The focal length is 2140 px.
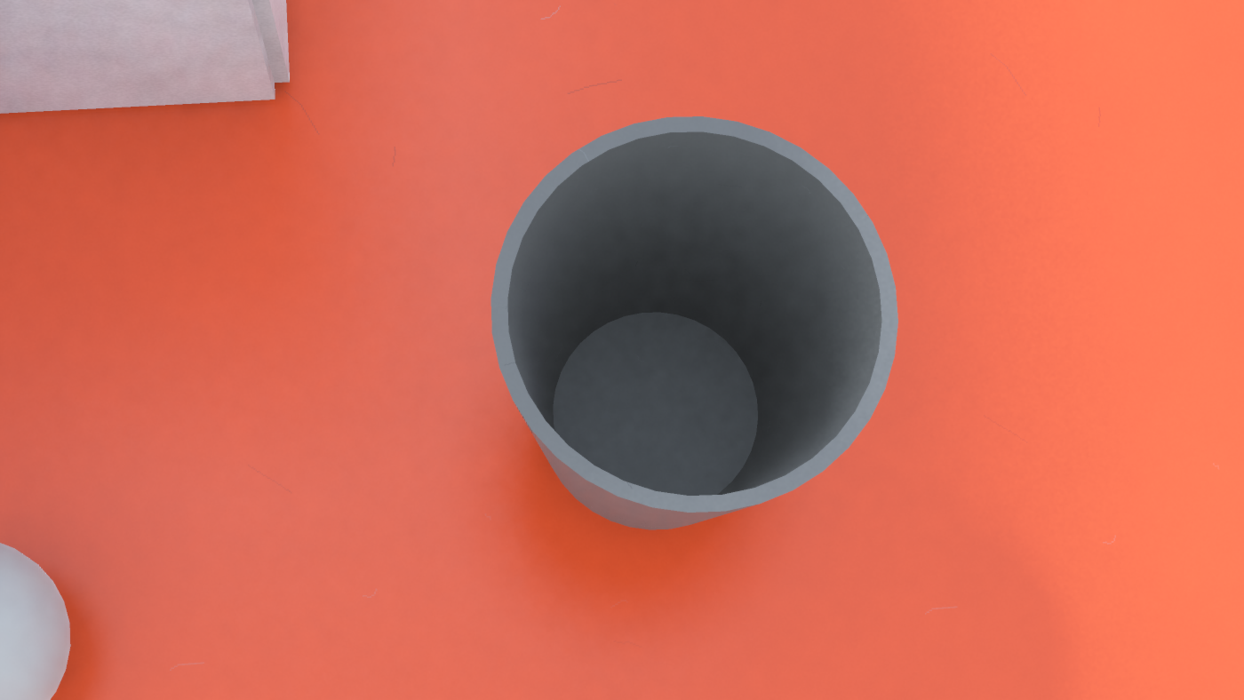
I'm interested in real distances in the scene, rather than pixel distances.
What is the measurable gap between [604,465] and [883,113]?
10.7 cm

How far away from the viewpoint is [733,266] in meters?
0.447

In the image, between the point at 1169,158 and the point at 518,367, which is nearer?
the point at 518,367

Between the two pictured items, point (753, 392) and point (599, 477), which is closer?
point (599, 477)

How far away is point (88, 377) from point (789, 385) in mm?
155

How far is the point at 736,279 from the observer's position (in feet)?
1.482

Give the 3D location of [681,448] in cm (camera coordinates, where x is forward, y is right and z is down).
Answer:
(47.5, 1.3, 2.2)

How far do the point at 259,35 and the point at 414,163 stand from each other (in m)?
0.052

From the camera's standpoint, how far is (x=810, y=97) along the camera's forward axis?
50.0cm

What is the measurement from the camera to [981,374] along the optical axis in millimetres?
487

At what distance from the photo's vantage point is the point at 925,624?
0.473m

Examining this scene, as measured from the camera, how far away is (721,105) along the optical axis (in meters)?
0.498

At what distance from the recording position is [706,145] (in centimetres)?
40.0

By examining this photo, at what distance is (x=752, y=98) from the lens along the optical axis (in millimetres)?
499

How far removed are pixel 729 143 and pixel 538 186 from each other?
0.037m

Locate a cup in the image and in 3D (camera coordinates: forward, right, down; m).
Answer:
(692, 320), at (0.481, 0.016, -0.007)

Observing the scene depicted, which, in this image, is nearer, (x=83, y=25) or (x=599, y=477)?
(x=599, y=477)

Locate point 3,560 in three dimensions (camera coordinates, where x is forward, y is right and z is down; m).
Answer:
(0.431, -0.124, 0.042)
